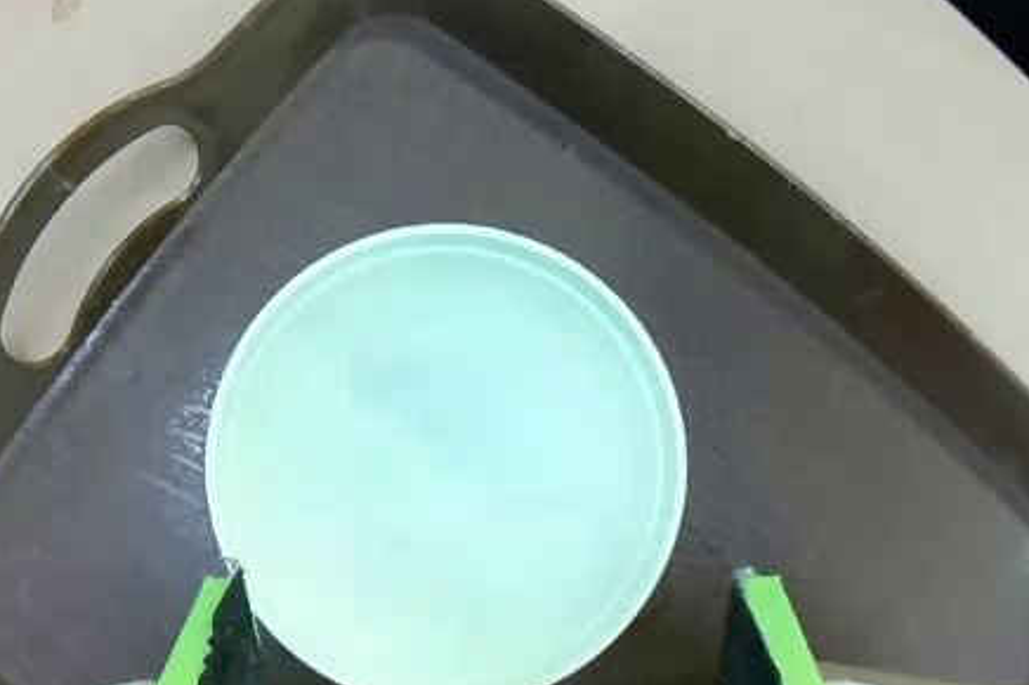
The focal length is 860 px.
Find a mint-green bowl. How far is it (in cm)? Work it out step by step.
Position in the image: (381, 414)
Endpoints: (275, 295), (615, 636)
Apparent span = sqrt((615 - 275)^2 + (636 - 295)^2) = 482 px
Real span ≈ 11.2 cm
Depth = focal length * real span / apparent span = 860 * 11.2 / 482 = 20.0 cm
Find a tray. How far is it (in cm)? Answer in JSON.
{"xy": [402, 86], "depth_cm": 26.4}
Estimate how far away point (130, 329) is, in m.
0.242
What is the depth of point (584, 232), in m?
0.264
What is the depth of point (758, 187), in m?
0.255
